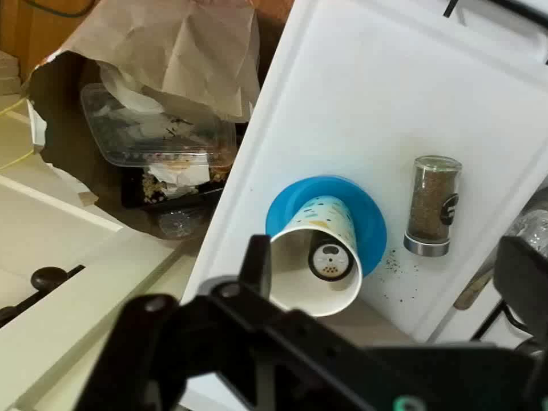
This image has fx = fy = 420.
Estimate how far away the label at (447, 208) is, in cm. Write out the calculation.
Actual span ≈ 2.9 cm
Edges: (444, 224), (451, 195)
Apparent span = √((451 - 444)² + (224 - 195)²) = 30 px
Distance from the camera = focal length · actual span / apparent span = 420 · 2.9 / 30 = 40.6 cm
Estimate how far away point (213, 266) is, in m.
0.50
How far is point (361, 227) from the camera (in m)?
0.43
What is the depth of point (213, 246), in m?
0.49
